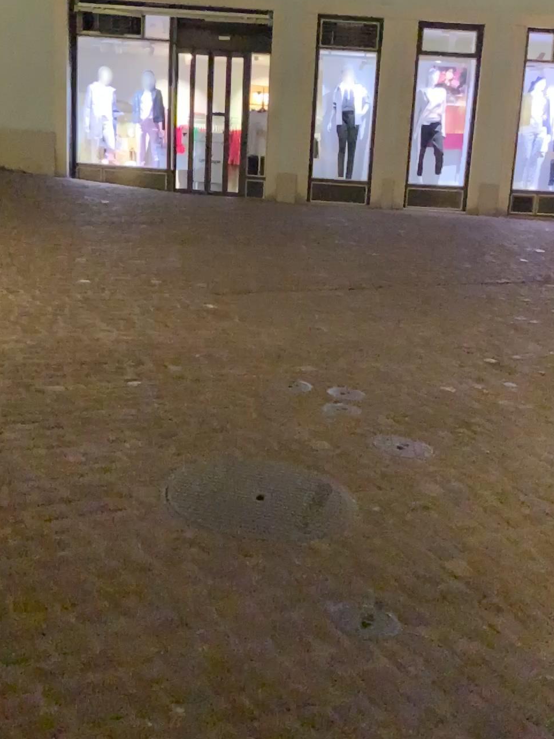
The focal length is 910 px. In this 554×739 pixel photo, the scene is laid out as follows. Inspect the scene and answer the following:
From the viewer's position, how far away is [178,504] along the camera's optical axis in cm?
321

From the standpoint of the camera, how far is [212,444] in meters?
3.81

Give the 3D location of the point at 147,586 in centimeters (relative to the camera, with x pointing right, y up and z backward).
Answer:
(-37, -63, -265)

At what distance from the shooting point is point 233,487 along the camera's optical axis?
3.41m

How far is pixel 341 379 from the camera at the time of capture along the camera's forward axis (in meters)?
4.87

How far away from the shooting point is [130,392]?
171 inches

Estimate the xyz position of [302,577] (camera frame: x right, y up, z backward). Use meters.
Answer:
(0.08, -0.65, -2.82)

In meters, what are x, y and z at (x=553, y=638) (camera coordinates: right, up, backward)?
(0.81, -0.79, -2.62)

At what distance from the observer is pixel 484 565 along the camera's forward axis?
303 centimetres

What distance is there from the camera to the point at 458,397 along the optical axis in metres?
4.75

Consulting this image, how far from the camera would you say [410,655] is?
2.44m

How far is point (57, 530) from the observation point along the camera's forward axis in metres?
2.92
